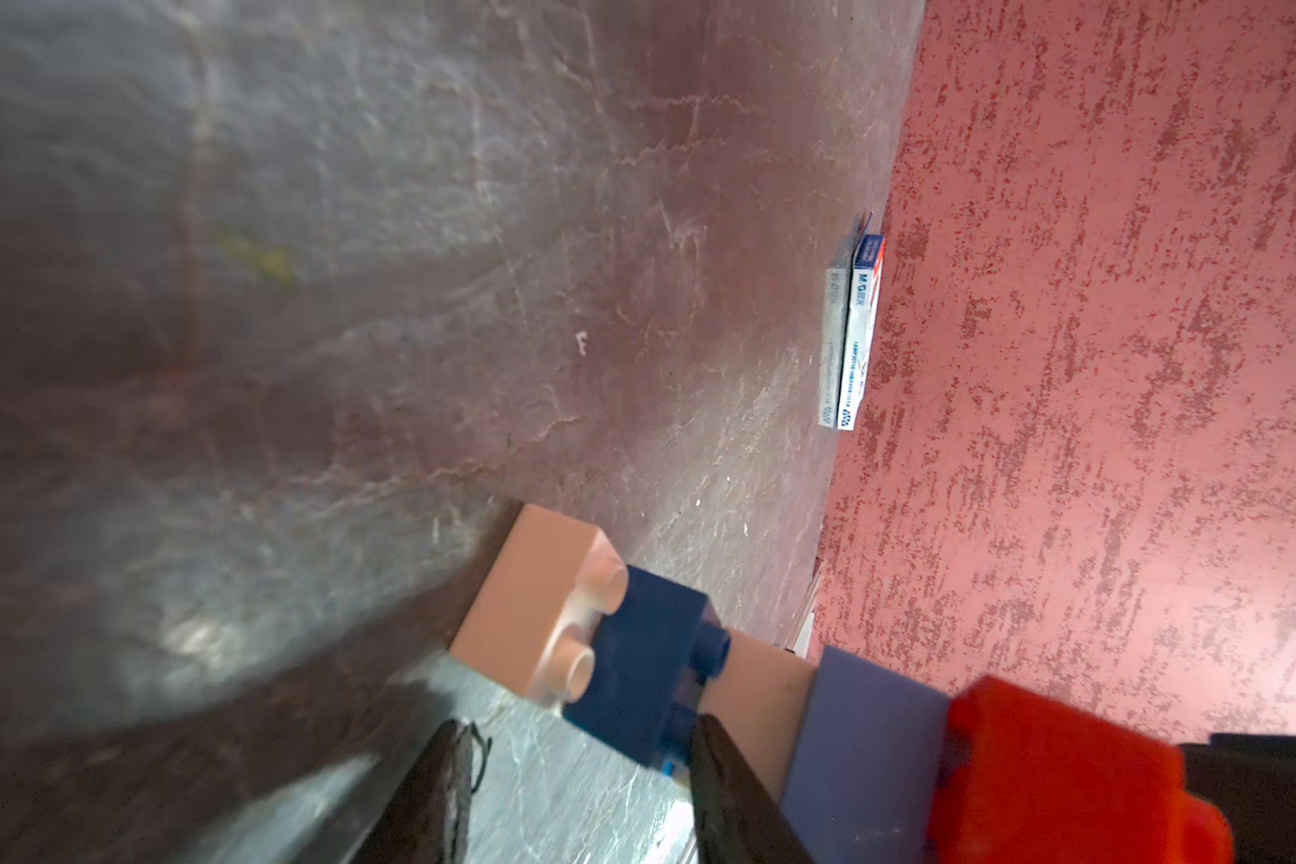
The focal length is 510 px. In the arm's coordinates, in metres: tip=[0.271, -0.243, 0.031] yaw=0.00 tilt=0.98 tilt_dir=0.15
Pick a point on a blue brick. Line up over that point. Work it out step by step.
Blue brick: pixel (662, 644)
Where the gripper would land: (578, 744)
Offset right in the image: about 0.016 m
Offset up in the image: about 0.014 m
Image right, in the arm's axes = (cos(yaw), sin(yaw)) = (cos(0.00), sin(0.00)) = (1.000, 0.000)
Image up, in the arm's axes = (-sin(yaw), cos(yaw)) = (0.000, 1.000)
Move = offset right * image right + offset up * image up = 0.016 * (1.000, 0.000) + 0.014 * (0.000, 1.000) = (0.016, 0.014) m
Goal = tip + move = (0.271, -0.243) + (0.016, 0.014) = (0.287, -0.229) m
Distance to move = sqrt(0.016^2 + 0.014^2) = 0.021 m
Lined up already (within 0.02 m)? 0.021 >= 0.02, so no
